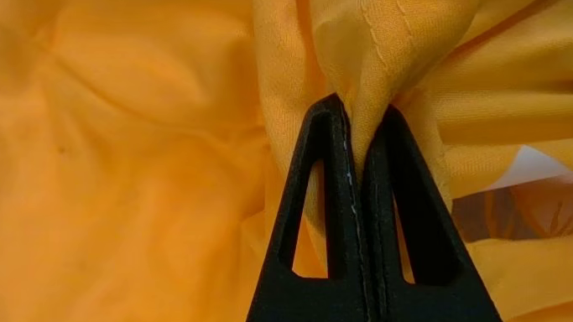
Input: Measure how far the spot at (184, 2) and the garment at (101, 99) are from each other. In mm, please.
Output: 39 mm
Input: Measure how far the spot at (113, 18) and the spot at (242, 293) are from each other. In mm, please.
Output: 90 mm
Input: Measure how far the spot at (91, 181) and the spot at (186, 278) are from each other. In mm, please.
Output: 42 mm
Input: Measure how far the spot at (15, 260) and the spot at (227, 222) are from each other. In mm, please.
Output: 64 mm
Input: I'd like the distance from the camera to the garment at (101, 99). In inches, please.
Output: 6.5 in
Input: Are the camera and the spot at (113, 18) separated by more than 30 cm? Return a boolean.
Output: False
